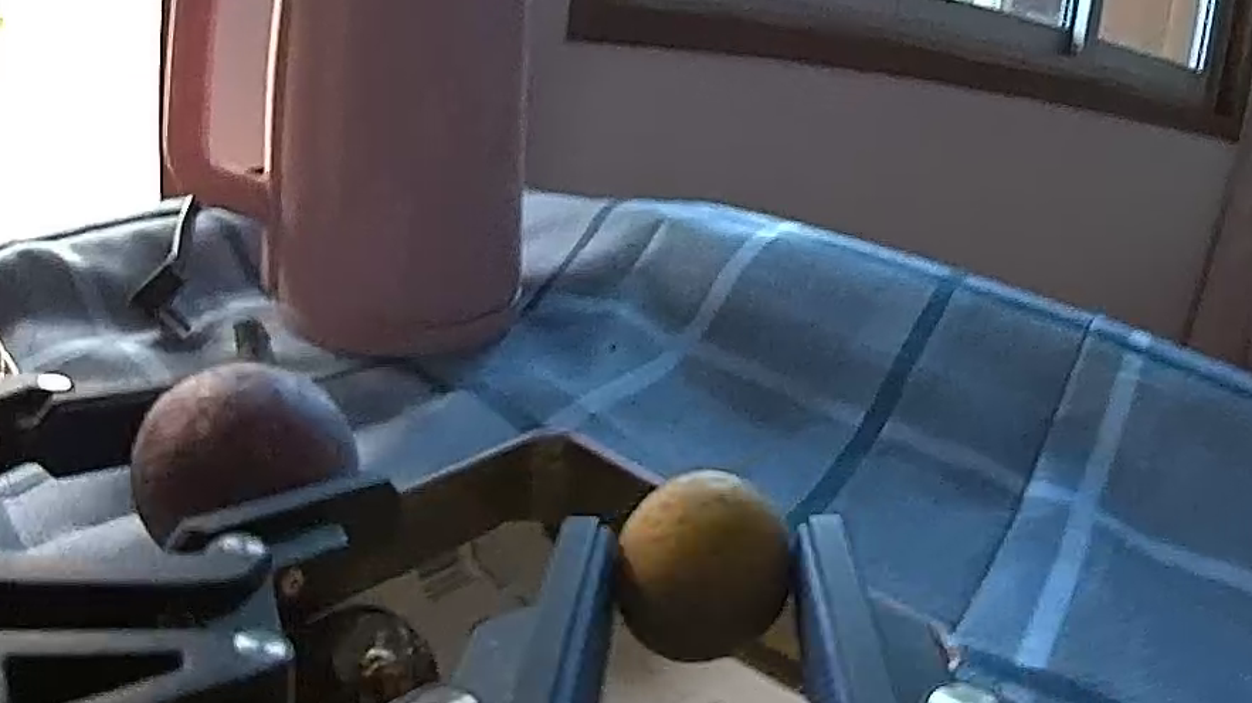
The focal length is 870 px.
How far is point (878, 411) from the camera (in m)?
0.386
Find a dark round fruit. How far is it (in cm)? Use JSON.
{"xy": [227, 431], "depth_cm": 14.6}
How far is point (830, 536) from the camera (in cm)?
11.6
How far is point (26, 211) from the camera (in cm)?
92.1
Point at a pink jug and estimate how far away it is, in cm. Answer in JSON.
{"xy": [384, 201], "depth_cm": 38.6}
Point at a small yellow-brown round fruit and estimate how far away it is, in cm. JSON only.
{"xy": [708, 546], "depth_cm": 11.3}
